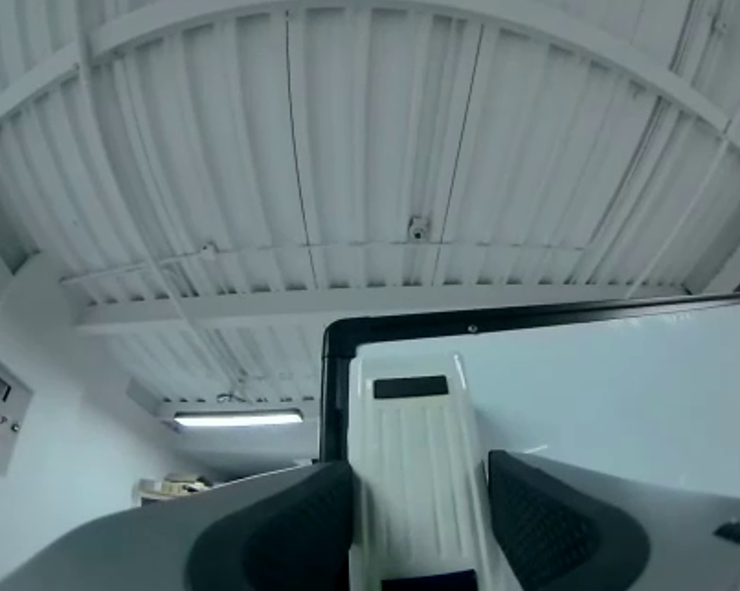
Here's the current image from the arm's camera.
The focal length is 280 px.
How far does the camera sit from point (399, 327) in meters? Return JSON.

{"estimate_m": 0.17}

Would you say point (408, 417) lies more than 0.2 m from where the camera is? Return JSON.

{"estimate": false}

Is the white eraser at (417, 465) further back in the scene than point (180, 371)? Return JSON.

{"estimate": false}

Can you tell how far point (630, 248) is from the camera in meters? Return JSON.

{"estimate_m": 1.54}

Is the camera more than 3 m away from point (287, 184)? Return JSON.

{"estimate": false}

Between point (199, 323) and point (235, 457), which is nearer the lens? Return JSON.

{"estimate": "point (199, 323)"}

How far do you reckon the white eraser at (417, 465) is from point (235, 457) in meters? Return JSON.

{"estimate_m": 3.72}

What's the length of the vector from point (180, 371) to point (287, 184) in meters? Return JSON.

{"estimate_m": 2.02}

